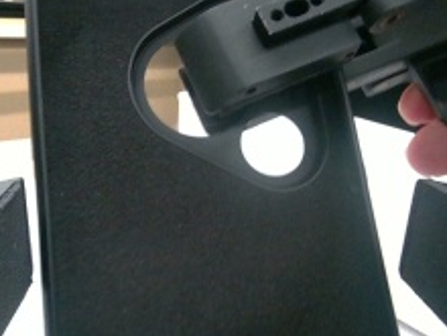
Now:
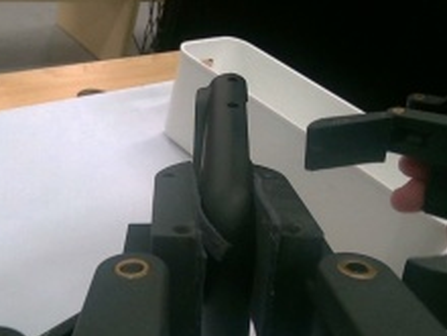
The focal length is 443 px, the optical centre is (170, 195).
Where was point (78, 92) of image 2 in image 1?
hidden
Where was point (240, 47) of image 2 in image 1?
hidden
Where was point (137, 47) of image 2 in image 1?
hidden
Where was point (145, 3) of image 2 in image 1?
hidden
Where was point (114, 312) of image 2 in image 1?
on the gripper
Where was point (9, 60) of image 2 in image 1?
hidden
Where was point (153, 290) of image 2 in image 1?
on the gripper
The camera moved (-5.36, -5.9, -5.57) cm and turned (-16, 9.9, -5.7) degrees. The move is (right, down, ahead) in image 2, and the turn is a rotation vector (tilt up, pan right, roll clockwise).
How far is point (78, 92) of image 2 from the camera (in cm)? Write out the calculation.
In image 1: hidden, so can't triangulate
Depth by eye ≈ 51.8 cm
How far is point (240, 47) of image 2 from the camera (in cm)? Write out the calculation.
In image 1: hidden, so can't triangulate
Depth by eye ≈ 45.0 cm
